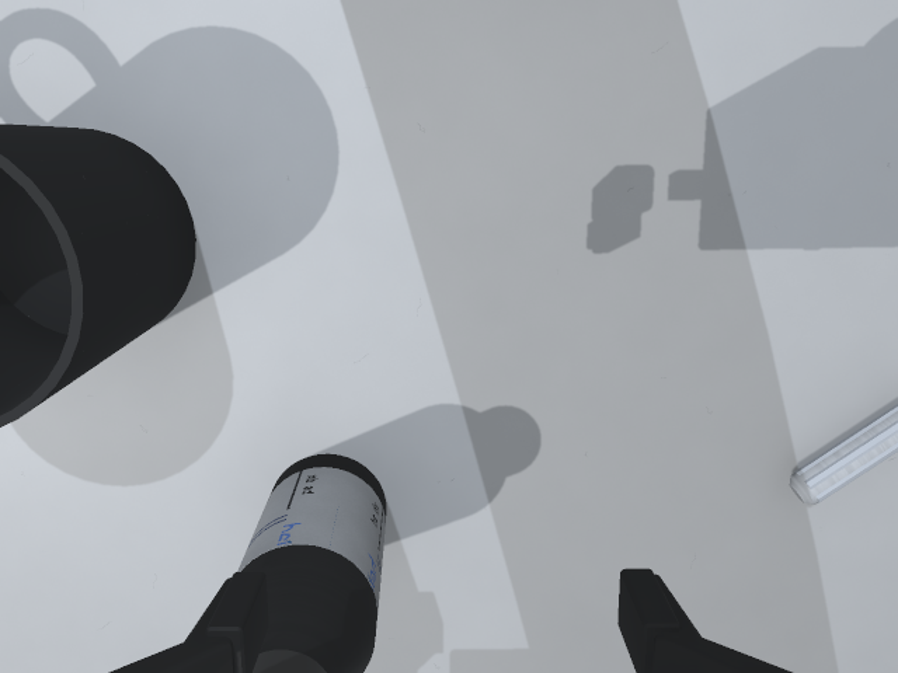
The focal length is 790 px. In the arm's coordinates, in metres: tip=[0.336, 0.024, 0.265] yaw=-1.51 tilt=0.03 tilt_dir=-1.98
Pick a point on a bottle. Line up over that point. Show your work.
Bottle: at (320, 567)
Going straight down, the gripper lands at: (430, 358)
Gap right in the image ≈ -0.038 m
Gap up in the image ≈ -0.044 m
Image right, in the arm's axes = (cos(yaw), sin(yaw)) = (cos(-1.51), sin(-1.51)) = (0.061, -0.998)
Image up, in the arm's axes = (-sin(yaw), cos(yaw)) = (0.998, 0.061)
Move = gap right * image right + gap up * image up = -0.038 * (0.061, -0.998) + (-0.044) * (0.998, 0.061) = (-0.046, 0.035) m
New position = tip + move = (0.336, 0.024) + (-0.046, 0.035) = (0.290, 0.059) m
Length of the move = sqrt((-0.046)^2 + 0.035^2) = 0.058 m
Lined up before moving (within 0.02 m)? 0.058 >= 0.02, so no
